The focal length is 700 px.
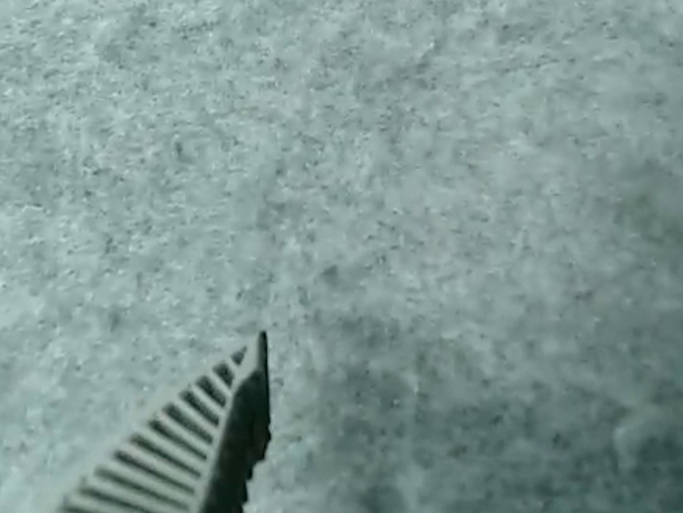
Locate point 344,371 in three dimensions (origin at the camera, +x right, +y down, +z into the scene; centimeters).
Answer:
(0.1, 2.5, 15.3)

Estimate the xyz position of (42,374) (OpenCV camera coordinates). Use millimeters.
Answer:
(-69, 27, 164)

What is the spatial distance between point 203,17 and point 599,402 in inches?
5.41

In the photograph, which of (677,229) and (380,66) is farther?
(380,66)

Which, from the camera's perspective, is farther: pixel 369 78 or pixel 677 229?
pixel 369 78

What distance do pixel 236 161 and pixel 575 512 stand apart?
10.8cm

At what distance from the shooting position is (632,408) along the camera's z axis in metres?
0.14

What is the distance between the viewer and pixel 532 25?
0.17 meters

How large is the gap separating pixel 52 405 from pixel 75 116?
2.94 inches

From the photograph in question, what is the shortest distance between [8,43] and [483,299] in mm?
149

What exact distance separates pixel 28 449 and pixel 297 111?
100 mm

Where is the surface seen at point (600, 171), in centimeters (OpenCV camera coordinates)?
(5.8, -1.9, 15.8)

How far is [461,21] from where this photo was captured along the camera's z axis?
6.94 inches

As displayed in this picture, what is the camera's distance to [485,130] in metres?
0.17

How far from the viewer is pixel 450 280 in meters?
0.16

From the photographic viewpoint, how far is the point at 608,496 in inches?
5.42

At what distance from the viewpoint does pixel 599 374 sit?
14.5 cm

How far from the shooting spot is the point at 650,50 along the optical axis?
16.5 cm

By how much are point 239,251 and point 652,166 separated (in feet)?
0.31

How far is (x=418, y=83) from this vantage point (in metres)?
0.17
